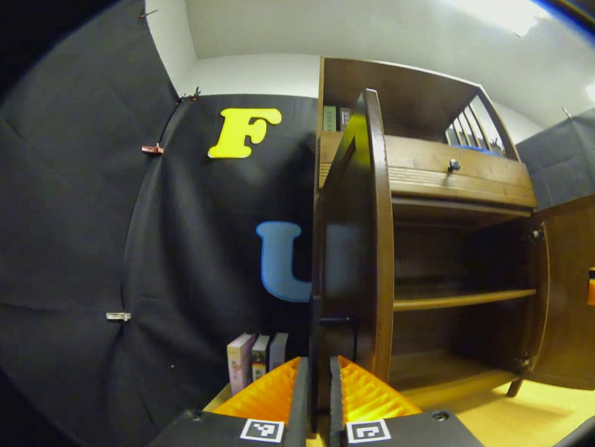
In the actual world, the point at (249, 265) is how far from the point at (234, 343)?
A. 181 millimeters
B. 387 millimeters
B. 387 millimeters
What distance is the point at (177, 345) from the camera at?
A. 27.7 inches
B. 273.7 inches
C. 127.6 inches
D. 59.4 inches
A. 27.7 inches
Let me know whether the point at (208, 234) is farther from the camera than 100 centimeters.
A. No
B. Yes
A. No
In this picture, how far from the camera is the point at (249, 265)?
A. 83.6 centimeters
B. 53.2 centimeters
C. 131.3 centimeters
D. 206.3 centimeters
A. 83.6 centimeters
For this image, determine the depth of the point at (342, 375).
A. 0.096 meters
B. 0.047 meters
A. 0.096 meters
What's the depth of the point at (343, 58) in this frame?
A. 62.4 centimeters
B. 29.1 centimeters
A. 62.4 centimeters
